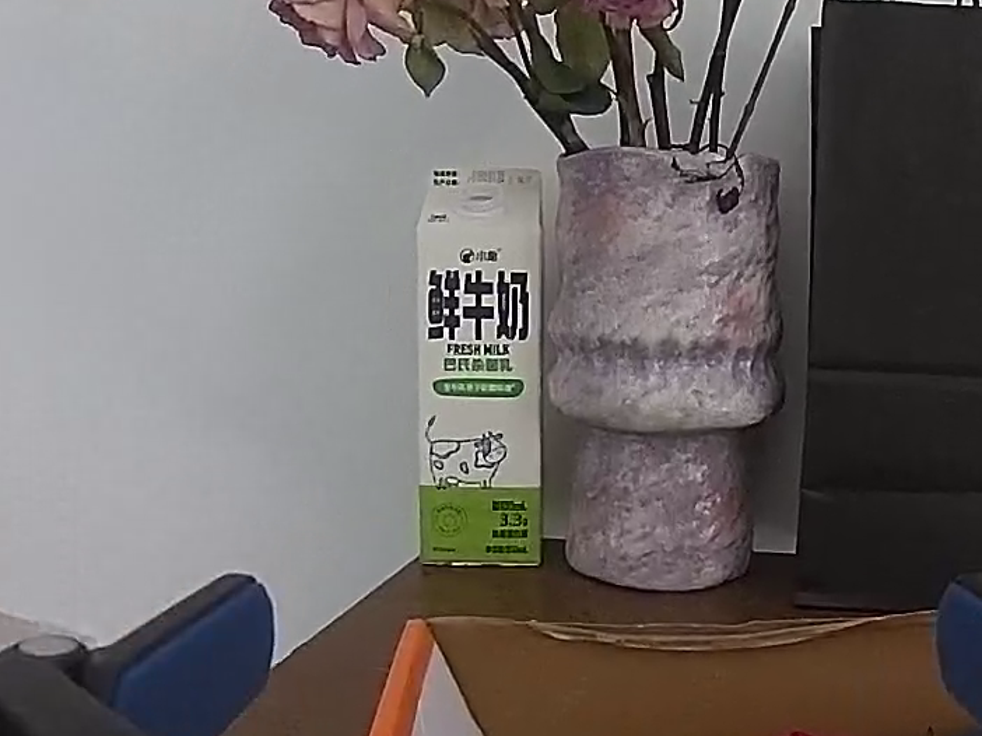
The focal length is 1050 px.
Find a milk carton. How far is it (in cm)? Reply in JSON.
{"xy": [479, 301], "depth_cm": 59.4}
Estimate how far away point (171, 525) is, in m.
0.768
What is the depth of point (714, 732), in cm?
33.5
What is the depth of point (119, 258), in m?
0.759
